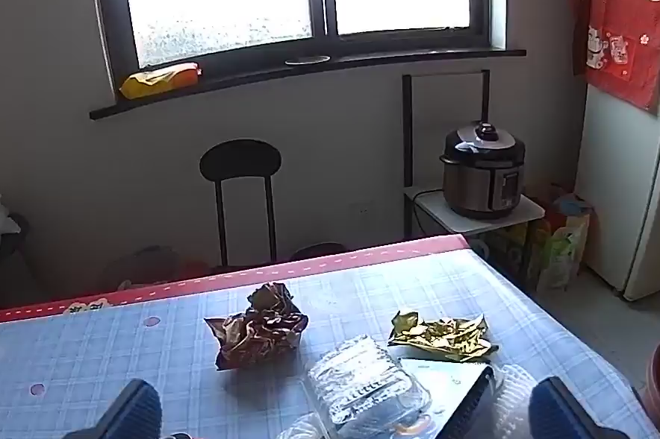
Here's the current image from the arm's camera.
| 3D dist the gold wrapper at [452, 338] to the black stool at [240, 156] | 3.0 feet |
| the pressure cooker at [481, 160] real width | 0.8 feet |
| the black stool at [240, 156] depth estimate | 4.2 feet |
| distant one of the pressure cooker at [481, 160], the gold wrapper at [452, 338] | The pressure cooker |
